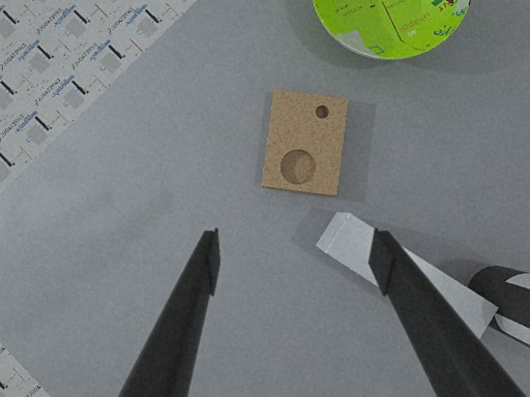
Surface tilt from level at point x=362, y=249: 0 deg
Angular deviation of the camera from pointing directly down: 2 deg
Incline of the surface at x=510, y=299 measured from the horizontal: 90 deg
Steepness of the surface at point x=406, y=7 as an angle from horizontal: 0 deg
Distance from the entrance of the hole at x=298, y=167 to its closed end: 1.0 centimetres
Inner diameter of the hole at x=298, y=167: 3.8 centimetres
